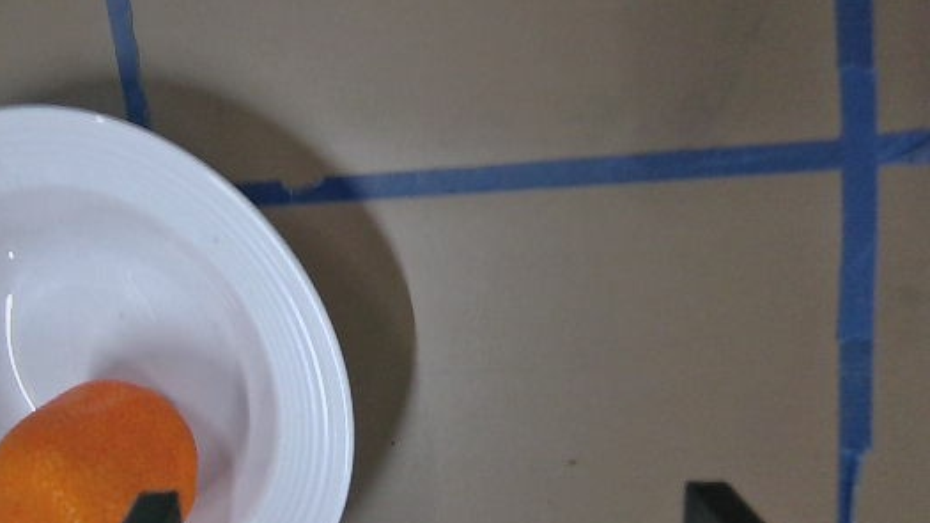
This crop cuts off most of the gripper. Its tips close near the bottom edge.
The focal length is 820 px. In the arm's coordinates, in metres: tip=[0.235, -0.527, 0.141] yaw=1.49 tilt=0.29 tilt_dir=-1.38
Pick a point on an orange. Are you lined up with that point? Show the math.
Orange: at (108, 440)
Spot straight below the gripper: (508, 297)
Offset right in the picture ≈ -0.136 m
Offset up in the picture ≈ -0.046 m
Picture right, in the arm's axes = (cos(yaw), sin(yaw)) = (cos(1.49), sin(1.49)) = (0.081, 0.997)
Picture up, in the arm's axes = (-sin(yaw), cos(yaw)) = (-0.997, 0.081)
Move = offset right * picture right + offset up * picture up = -0.136 * (0.081, 0.997) + (-0.046) * (-0.997, 0.081) = (0.035, -0.139) m
New position = tip + move = (0.235, -0.527) + (0.035, -0.139) = (0.270, -0.666) m
Distance to move = sqrt(0.035^2 + (-0.139)^2) = 0.143 m
Lined up (within 0.02 m)? 0.143 >= 0.02, so no
